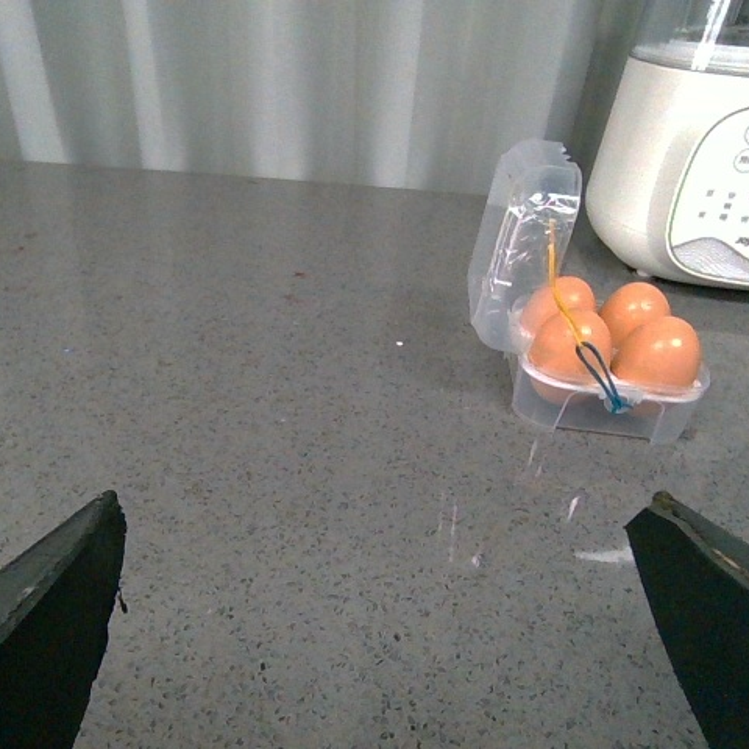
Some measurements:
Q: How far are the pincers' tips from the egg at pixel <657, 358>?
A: 27.4 cm
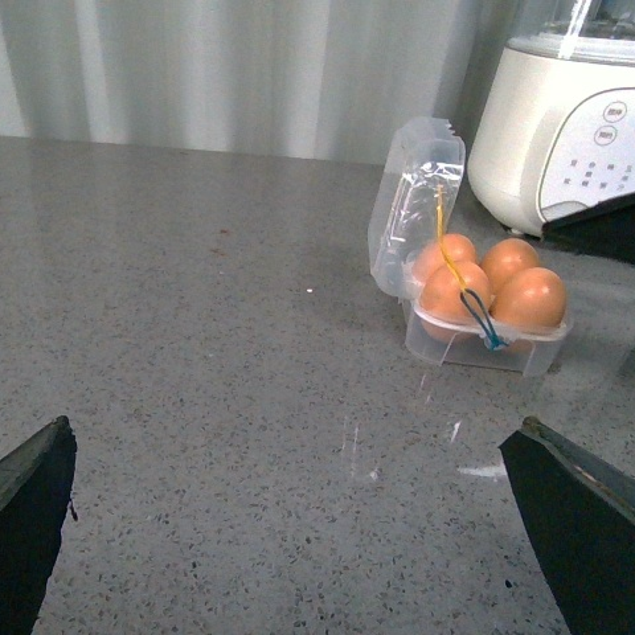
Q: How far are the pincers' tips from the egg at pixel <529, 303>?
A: 27.5 cm
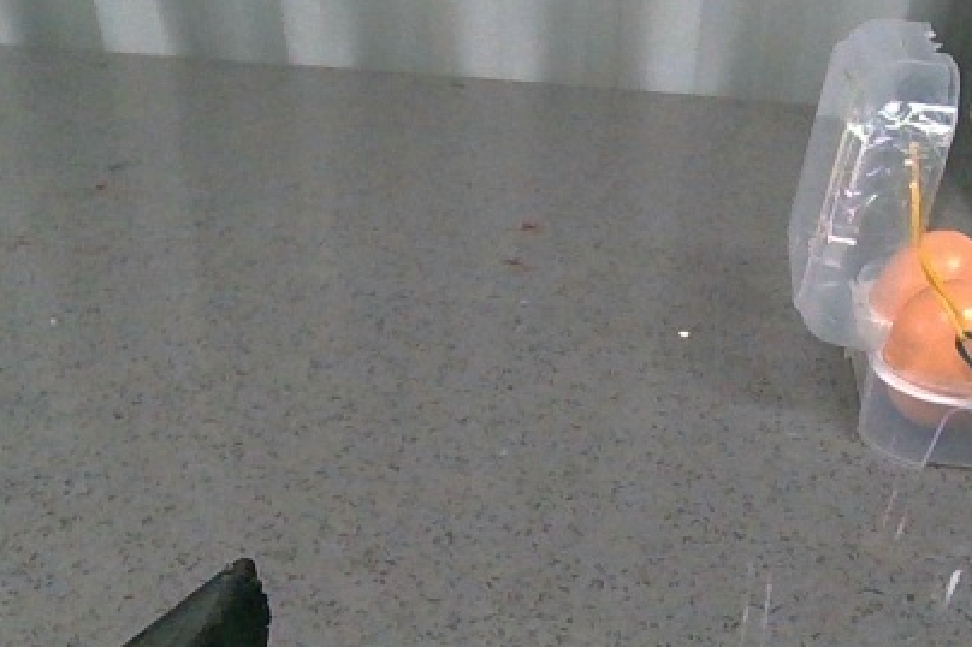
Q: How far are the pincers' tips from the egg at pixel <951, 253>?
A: 29.7 cm
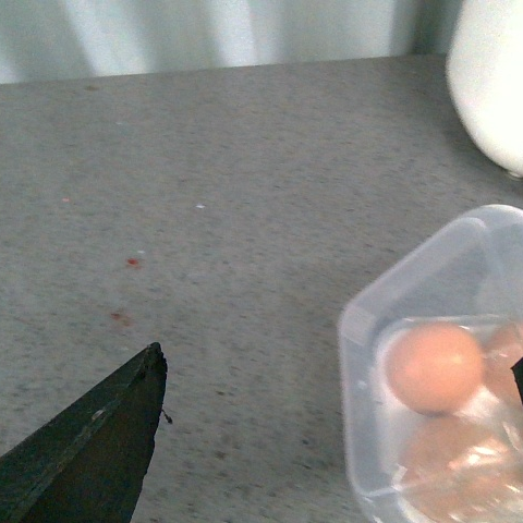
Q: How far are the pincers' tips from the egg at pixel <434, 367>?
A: 9.4 cm
